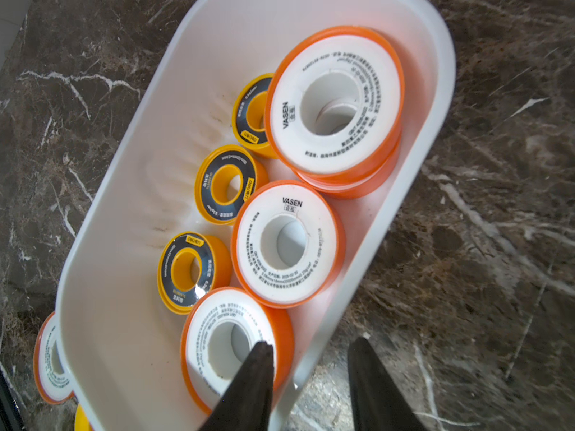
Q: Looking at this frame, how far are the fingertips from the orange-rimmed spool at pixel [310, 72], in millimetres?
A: 125
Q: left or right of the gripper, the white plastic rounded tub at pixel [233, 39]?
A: left
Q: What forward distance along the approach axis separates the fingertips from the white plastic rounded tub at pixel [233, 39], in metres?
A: 0.138
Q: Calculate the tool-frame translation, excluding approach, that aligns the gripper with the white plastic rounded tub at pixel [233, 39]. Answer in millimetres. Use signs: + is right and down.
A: (-55, -114)
